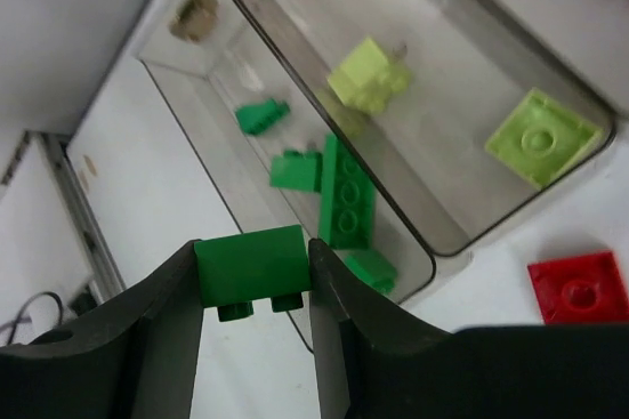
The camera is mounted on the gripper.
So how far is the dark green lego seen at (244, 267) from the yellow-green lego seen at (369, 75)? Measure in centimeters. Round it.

Around 14 centimetres.

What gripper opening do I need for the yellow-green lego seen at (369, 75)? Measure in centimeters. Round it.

That'd be about 3 centimetres.

